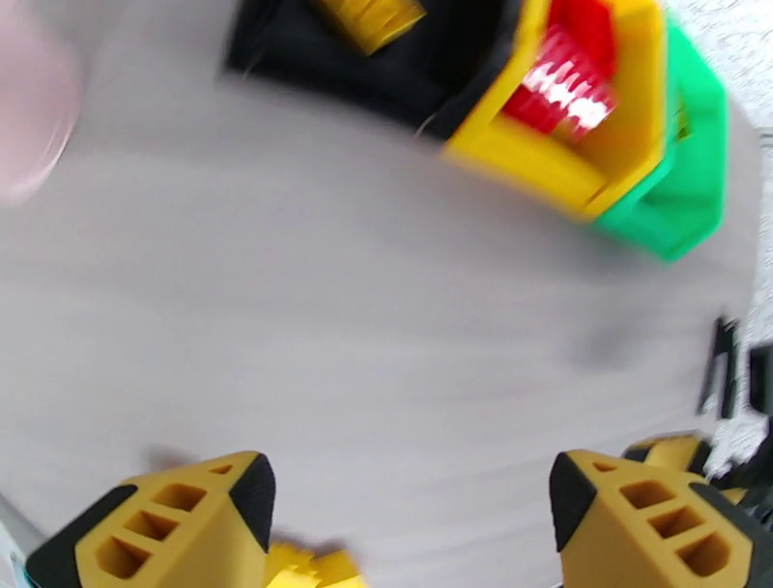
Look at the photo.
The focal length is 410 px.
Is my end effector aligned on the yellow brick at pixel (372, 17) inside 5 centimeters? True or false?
False.
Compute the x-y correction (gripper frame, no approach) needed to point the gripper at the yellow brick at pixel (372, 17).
The gripper should go 0.6 inches left and 5.0 inches up.
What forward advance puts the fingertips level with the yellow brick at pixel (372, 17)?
6.5 inches or so.
